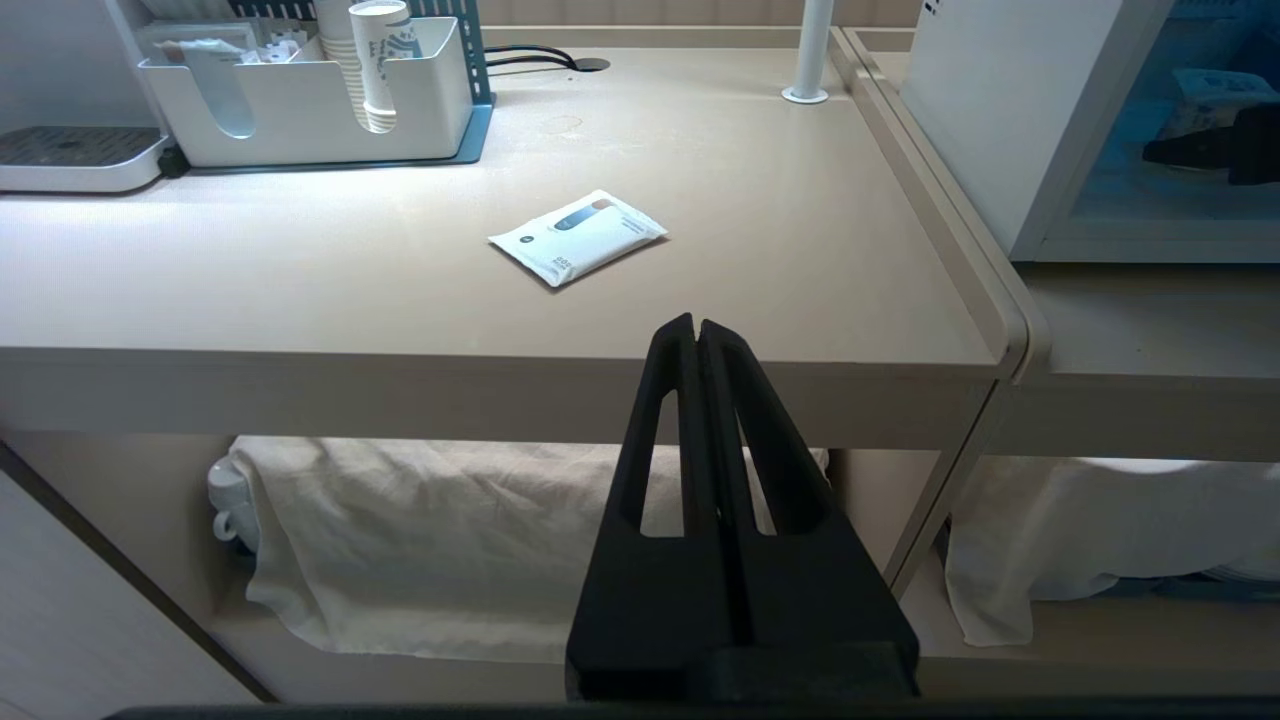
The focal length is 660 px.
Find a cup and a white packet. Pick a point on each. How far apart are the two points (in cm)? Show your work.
Cup: at (371, 31), depth ~ 60.0 cm
White packet: at (597, 228), depth ~ 56.8 cm
Difference across the image ~ 28.5 cm
Depth difference = 60.0 - 56.8 = 3.2 cm
Distance = sqrt(difference across the image**2 + depth difference**2) = sqrt(28.5**2 + 3.2**2) = 28.7 cm
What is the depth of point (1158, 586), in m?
0.833
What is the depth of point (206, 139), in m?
0.646
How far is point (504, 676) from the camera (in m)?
0.859
